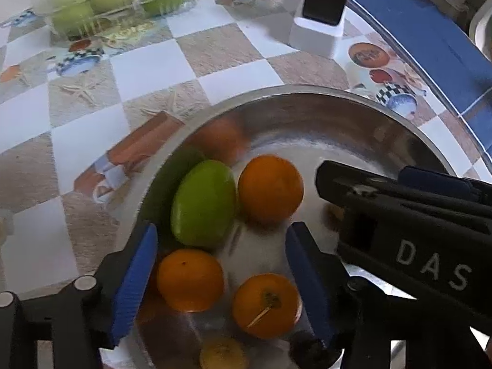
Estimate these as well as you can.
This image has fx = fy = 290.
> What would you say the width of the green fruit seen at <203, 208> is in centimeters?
3.5 centimetres
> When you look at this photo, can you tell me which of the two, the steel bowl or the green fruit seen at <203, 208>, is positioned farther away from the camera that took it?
The steel bowl
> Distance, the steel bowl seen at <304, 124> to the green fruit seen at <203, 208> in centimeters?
9.7 centimetres
